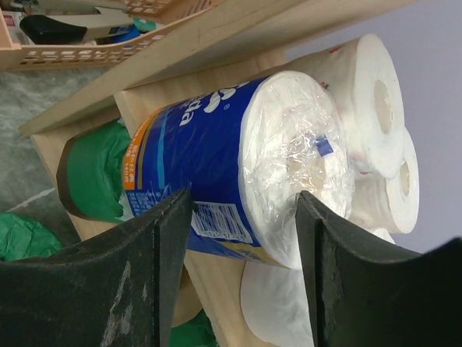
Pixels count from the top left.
**Question:** If the gripper stays where it is, which is farther from its fingertips, the blue roll at column 226, row 160 or the green roll at column 93, row 175?
**Answer:** green roll

**Question:** From the camera's view, compared with the green roll at column 93, row 175, is the white roll at column 273, row 308 right or left?
**Answer:** right

**Question:** Vertical direction only, in the image: which way is the white roll at column 273, row 308 from the blue roll at column 226, row 160, up or down?
**Answer:** down

**Question:** To get the white roll at column 273, row 308 over to the blue roll at column 226, row 160, would it have to move closer to the camera or farther from the camera?
**Answer:** closer

